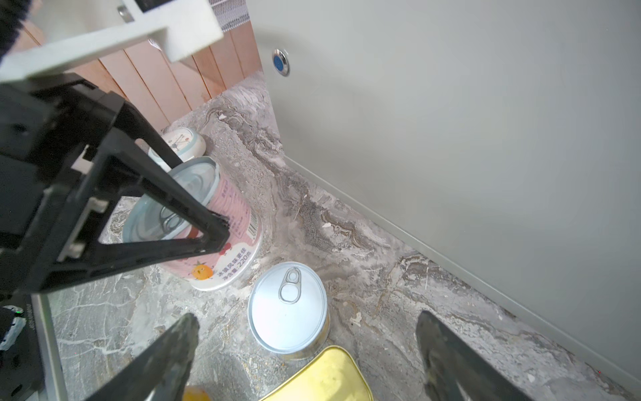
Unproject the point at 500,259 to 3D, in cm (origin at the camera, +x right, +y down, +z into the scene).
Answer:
(17.6, 5.3, 20.1)

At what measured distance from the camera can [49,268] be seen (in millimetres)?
83

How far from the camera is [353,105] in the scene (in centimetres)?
21.8

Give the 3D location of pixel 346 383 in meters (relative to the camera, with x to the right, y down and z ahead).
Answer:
(0.033, 0.140, 0.178)

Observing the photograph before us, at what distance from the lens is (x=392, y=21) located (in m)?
0.150

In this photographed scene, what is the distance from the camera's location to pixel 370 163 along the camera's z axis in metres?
0.249

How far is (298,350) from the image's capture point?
18.6 cm

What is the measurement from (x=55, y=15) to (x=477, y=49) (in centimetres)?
20.5

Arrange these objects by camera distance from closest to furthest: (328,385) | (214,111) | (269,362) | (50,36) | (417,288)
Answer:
(50,36)
(328,385)
(269,362)
(417,288)
(214,111)

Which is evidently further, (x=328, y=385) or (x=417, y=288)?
(x=417, y=288)

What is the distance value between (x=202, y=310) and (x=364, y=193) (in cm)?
24.5

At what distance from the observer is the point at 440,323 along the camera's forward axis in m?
0.081

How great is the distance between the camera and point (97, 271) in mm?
99

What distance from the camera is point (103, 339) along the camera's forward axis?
27.2 centimetres

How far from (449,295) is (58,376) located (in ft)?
1.475

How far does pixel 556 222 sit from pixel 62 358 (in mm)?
500

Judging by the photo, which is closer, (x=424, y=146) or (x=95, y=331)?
(x=424, y=146)

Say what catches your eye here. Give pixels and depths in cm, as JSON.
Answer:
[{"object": "yellow can", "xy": [288, 309], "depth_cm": 20.6}, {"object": "gold tin", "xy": [322, 378], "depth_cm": 18.2}]
